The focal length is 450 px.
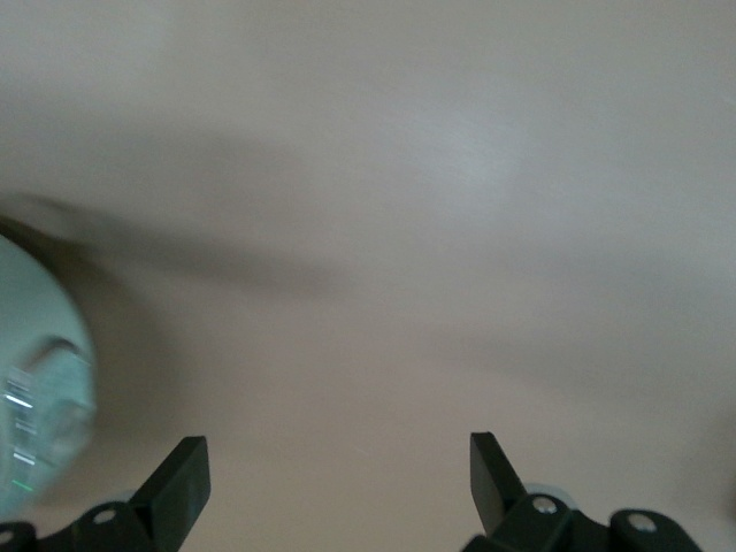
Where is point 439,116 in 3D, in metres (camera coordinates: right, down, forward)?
(0.056, -0.130, 0.359)

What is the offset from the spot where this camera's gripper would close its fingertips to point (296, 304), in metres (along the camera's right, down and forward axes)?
(-0.055, -0.037, 0.227)

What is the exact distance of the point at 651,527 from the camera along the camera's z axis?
0.302ft

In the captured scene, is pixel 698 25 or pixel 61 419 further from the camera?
pixel 698 25

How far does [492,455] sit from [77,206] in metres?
0.363

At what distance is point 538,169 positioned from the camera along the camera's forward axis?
0.379 meters

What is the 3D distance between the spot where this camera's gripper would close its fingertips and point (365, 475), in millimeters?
317

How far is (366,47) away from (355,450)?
14.21 inches

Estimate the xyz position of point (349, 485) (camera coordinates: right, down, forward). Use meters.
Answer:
(-0.022, 0.211, 0.450)

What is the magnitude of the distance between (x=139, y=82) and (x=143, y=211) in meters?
0.096

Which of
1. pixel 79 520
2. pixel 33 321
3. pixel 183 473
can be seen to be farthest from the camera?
pixel 33 321

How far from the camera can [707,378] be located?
0.460 m

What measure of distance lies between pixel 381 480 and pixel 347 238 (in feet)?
0.829

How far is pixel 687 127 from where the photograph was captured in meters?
0.382

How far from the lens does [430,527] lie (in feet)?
1.563

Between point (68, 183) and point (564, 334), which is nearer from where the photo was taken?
point (68, 183)

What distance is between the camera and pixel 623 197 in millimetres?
394

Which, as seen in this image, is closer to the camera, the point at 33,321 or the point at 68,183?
the point at 33,321

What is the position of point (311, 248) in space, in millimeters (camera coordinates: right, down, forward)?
(-51, -24, 378)

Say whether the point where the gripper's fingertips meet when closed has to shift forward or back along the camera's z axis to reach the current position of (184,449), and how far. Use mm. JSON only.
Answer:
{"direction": "back", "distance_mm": 27}

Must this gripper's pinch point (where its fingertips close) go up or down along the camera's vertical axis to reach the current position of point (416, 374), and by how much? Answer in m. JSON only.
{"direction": "down", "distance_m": 0.032}

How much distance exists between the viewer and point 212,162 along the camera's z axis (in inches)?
13.78

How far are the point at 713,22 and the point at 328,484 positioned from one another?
53.3cm

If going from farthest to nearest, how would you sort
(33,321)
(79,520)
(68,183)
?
(68,183) > (33,321) > (79,520)

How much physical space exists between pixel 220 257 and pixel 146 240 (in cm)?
6.0

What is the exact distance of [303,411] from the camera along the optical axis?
42.1cm

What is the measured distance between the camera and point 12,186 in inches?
13.37
